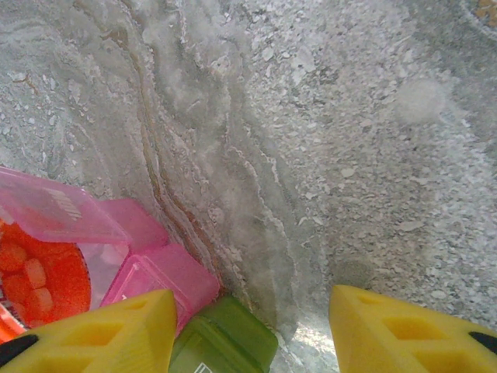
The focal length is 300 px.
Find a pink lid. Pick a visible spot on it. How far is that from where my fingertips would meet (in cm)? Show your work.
Where the fingertips would meet: pixel (253, 301), depth ≈ 9.3 cm
Pink lid: pixel (166, 267), depth ≈ 10.3 cm
Forward = object depth - fingertip depth = 10.3 - 9.3 = 1.0 cm
Right of the fingertips ≈ -2.9 cm
Down from the fingertips ≈ -0.8 cm
Total distance = √(forward² + right² + down²) = √(1.0² + (-2.9)² + (-0.8)²) = 3.2 cm
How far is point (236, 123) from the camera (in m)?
0.105
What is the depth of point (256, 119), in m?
0.102
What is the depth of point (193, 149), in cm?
11.3
